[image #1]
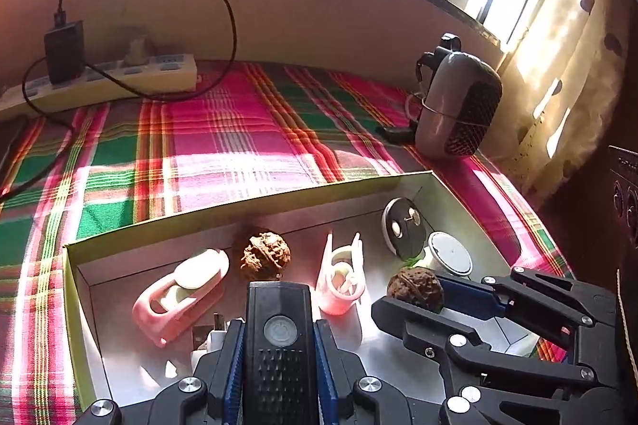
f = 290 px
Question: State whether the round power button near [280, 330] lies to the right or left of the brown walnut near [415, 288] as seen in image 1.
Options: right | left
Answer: left

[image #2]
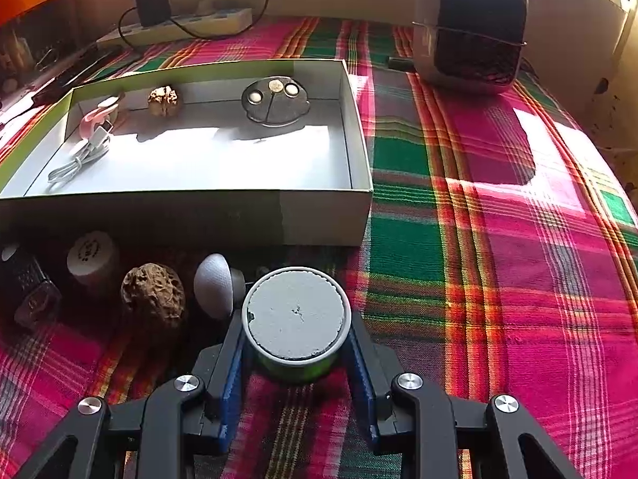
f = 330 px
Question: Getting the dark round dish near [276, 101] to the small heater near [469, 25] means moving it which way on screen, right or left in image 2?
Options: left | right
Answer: right

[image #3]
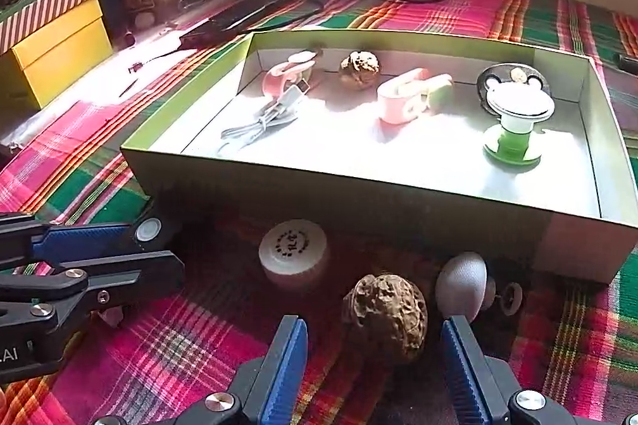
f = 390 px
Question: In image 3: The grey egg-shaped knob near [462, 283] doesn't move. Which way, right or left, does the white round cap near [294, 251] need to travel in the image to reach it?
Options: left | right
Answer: right

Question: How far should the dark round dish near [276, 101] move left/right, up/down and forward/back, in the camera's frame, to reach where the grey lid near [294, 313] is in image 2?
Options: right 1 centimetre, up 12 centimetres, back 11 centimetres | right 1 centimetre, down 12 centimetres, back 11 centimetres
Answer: right 1 centimetre, down 12 centimetres, back 11 centimetres

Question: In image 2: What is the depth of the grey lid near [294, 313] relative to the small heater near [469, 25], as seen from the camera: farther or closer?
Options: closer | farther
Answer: closer

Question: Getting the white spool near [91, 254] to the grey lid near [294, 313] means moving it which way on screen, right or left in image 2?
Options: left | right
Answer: right

